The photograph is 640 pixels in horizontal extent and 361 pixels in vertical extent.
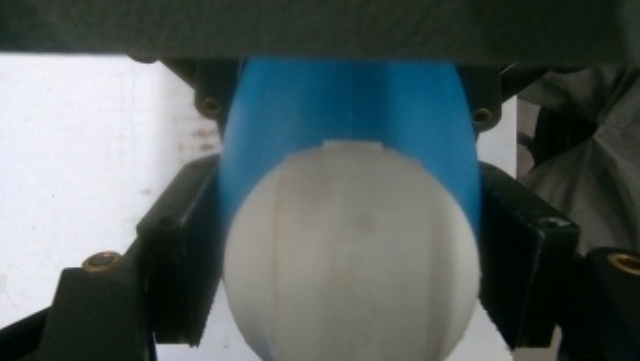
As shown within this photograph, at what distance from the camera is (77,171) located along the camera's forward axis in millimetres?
319

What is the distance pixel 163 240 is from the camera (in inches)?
2.70

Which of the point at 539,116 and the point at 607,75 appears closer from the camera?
the point at 607,75

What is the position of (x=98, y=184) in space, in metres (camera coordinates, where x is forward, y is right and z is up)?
(0.318, -0.180, -0.003)

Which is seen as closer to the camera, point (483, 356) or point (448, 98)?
point (448, 98)

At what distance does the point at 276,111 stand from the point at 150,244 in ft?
0.11

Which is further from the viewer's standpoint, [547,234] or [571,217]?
[571,217]

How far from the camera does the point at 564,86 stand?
0.46 m

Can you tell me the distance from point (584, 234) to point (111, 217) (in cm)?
45.8

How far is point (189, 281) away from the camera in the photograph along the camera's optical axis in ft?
0.24

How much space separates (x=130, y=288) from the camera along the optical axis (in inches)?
2.51

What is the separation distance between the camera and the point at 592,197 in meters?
0.45

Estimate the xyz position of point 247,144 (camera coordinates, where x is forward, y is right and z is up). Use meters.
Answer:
(0.077, -0.014, 0.007)

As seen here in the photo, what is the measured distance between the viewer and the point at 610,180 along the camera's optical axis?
44.1cm

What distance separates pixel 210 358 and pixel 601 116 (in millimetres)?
469

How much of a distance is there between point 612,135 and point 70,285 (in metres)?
0.50

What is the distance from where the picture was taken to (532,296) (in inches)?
2.94
